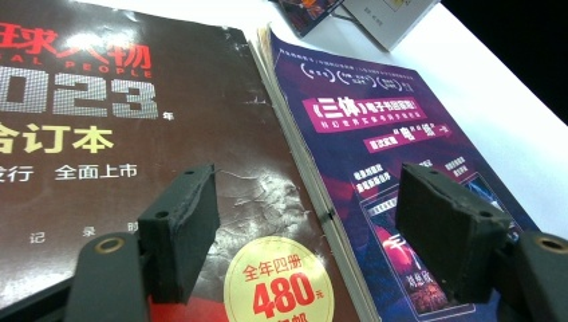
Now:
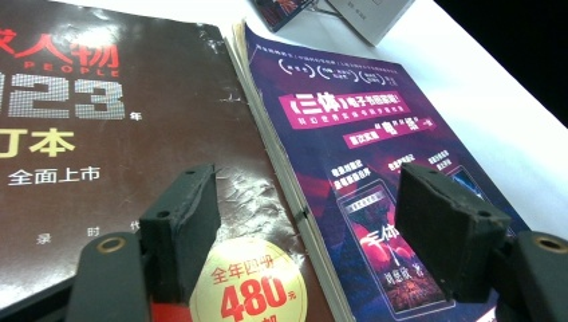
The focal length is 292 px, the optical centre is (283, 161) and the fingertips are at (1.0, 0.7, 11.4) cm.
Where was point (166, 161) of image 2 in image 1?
[198, 160]
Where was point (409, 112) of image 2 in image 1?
[425, 117]
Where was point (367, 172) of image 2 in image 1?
[387, 176]
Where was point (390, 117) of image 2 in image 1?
[408, 122]
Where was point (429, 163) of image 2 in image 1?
[446, 169]
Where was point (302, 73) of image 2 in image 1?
[322, 77]
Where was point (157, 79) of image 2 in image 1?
[187, 81]
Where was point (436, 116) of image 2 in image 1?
[451, 122]
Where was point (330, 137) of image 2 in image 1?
[351, 141]
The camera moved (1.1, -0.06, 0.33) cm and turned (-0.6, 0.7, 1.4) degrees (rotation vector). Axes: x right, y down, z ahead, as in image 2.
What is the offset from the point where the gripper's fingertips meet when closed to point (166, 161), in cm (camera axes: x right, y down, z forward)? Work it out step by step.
Same point in image 1: (198, 160)
Lens distortion: small
Corrected for the turn = (198, 160) rotated by (0.6, -0.7, -1.4) degrees = (194, 159)
Shift in x = 194 - 166 = 28 px
Pixels from centre = 194 - 283 = -89 px
Depth = (focal length × move right - pixels from centre × move ahead) / shift = (292 × 1.1 - (-89) × 0.33) / 28 = (321.2 - (-29.37)) / 28 = 350.57 / 28 = 12.5 cm
Right of the camera = (x - centre x) × depth / focal length = (166 - 283) × 12.5 / 292 = -5.0 cm
Down from the camera = (y - centre y) × depth / focal length = (161 - 161) × 12.5 / 292 = 0.0 cm
Offset = (right, down, depth) - fingertips = (-5.0, 0.0, 12.5) - (1.0, 0.7, 11.4) = (-6.0, -0.7, 1.1) cm
Between the fingers? no
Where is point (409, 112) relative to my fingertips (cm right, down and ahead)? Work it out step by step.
Same point in image 1: (425, 117)
Lens distortion: small, but the shift is too small to rely on once the turn is undone
Depth by eye ≈ 23.2 cm
Right of the camera = (x - centre x) × depth / focal length = (409 - 283) × 23.2 / 292 = 10.0 cm
Down from the camera = (y - centre y) × depth / focal length = (112 - 161) × 23.2 / 292 = -3.9 cm
Offset = (right, down, depth) - fingertips = (10.0, -3.9, 23.2) - (1.0, 0.7, 11.4) = (9.0, -4.6, 11.8) cm
Between the fingers? no
